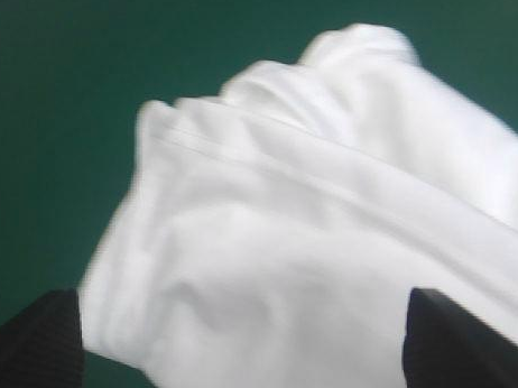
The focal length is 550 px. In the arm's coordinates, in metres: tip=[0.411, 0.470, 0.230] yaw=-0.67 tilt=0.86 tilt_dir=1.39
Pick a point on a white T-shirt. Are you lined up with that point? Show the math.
White T-shirt: pixel (324, 276)
Where the gripper would land if lowered straight down: (385, 364)
Error right in the picture ≈ -0.023 m
Error up in the picture ≈ 0.038 m
Picture right, in the arm's axes = (cos(yaw), sin(yaw)) = (cos(-0.67), sin(-0.67)) = (0.784, -0.621)
Picture up, in the arm's axes = (-sin(yaw), cos(yaw)) = (0.621, 0.784)
Move = error right × picture right + error up × picture up = -0.023 × (0.784, -0.621) + 0.038 × (0.621, 0.784) = (0.006, 0.044) m
Target = tip + move = (0.411, 0.470) + (0.006, 0.044) = (0.417, 0.514) m
Distance to move = √(0.006² + 0.044²) = 0.044 m
Lined up (within 0.02 m)? 0.044 ≥ 0.02, so no
